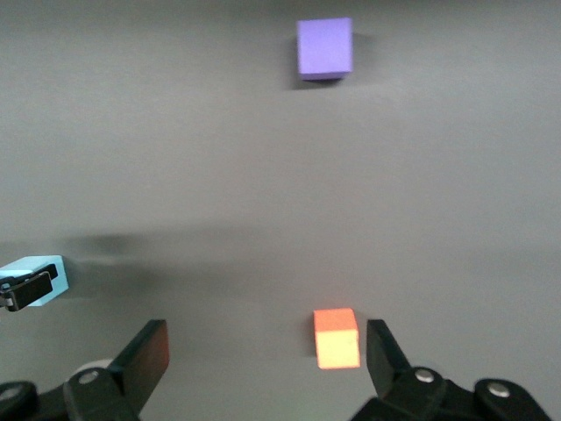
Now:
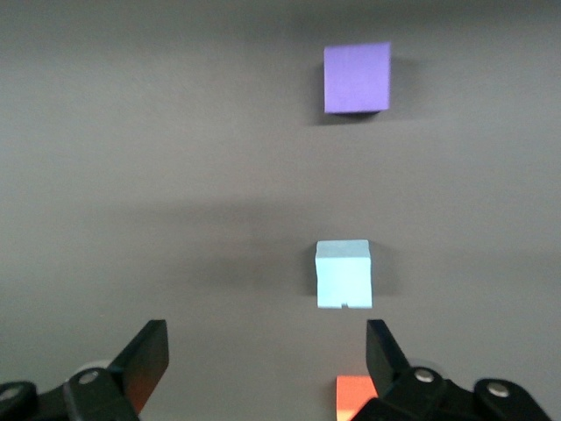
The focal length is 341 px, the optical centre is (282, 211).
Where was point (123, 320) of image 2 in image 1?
[120, 274]
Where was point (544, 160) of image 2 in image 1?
[472, 116]
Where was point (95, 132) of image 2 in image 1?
[93, 99]
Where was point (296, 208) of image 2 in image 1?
[277, 161]
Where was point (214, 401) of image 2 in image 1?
[206, 344]
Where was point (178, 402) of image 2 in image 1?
[173, 348]
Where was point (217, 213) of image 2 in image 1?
[208, 169]
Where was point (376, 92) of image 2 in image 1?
[341, 57]
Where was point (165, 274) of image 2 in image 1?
[160, 228]
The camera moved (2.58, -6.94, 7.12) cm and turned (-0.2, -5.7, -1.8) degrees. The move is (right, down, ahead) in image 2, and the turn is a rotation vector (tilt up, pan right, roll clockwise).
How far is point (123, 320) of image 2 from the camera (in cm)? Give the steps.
Same point in image 1: (120, 274)
Lens distortion: small
Corrected for the turn = (120, 274) rotated by (0.2, 5.7, 1.8) degrees = (158, 266)
Disparity in y = 266 - 320 = -54 px
Pixels from centre = 266 - 211 = 55 px
Depth = (focal length * move down - pixels from centre * move ahead) / disparity = (341 * (-6.94) - 55 * 7.12) / (-54) = (-2366.54 - 391.6) / (-54) = -2758.14 / (-54) = 51.1 cm
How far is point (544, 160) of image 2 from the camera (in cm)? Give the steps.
Same point in image 1: (472, 116)
Lens distortion: small
Corrected for the turn = (472, 116) rotated by (0.2, 5.7, 1.8) degrees = (523, 115)
Disparity in y = 115 - 160 = -45 px
Pixels from centre = 115 - 211 = -96 px
Depth = (focal length * move down - pixels from centre * move ahead) / disparity = (341 * (-6.94) - (-96) * 7.12) / (-45) = (-2366.54 - (-683.52)) / (-45) = -1683.02 / (-45) = 37.4 cm
